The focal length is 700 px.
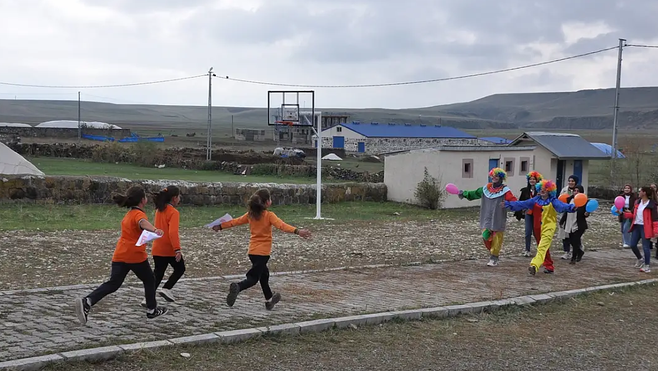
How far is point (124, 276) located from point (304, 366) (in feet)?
7.45

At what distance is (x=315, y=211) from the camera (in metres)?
21.9

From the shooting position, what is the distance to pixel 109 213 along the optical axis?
19.3 meters

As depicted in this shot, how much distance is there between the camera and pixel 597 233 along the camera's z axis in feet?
62.1

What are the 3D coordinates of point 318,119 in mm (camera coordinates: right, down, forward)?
(-314, -1892, 20194)

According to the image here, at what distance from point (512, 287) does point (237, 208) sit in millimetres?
12586

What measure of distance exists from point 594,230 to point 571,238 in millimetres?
7044

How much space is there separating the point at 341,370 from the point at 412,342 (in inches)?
51.2

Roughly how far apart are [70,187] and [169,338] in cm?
1552

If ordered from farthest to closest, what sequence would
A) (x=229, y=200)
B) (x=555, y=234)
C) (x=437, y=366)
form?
(x=229, y=200) > (x=555, y=234) > (x=437, y=366)

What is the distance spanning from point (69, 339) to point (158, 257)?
175cm

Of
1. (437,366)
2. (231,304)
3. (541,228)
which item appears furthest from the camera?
(541,228)

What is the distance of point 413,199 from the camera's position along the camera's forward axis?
25841 mm

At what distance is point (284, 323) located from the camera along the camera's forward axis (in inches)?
293

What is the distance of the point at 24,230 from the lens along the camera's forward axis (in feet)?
48.5

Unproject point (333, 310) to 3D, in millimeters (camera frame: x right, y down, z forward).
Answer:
(47, 1459, 8163)

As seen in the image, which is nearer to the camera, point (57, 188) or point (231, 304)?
point (231, 304)

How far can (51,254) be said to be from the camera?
11936 mm

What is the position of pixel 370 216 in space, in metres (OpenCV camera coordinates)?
(1.26, 0.94, 21.39)

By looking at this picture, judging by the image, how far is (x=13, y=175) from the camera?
20114mm

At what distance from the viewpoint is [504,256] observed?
44.7ft

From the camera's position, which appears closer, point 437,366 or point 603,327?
point 437,366

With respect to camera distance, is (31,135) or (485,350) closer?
(485,350)
